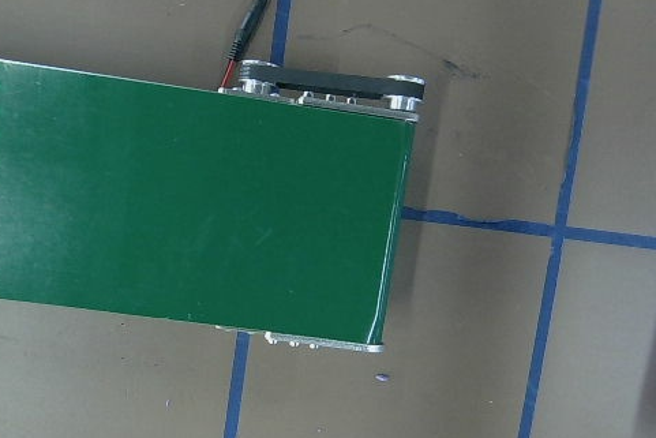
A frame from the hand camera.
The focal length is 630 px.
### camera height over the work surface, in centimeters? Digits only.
47.8

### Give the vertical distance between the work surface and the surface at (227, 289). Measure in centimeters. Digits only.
6.9

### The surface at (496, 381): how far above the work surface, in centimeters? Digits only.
0.0

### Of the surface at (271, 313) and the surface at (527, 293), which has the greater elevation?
surface at (271, 313)

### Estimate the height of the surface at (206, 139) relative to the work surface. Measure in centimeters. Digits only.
6.9

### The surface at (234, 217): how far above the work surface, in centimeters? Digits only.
6.9

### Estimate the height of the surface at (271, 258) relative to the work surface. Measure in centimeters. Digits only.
6.9

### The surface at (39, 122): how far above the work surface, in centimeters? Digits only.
6.8

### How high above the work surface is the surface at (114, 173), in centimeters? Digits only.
6.8

